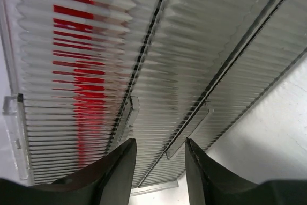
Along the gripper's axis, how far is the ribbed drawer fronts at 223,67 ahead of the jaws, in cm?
About 2 centimeters.

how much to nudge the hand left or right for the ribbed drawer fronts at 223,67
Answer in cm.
Roughly 4 centimeters right for the ribbed drawer fronts at 223,67.

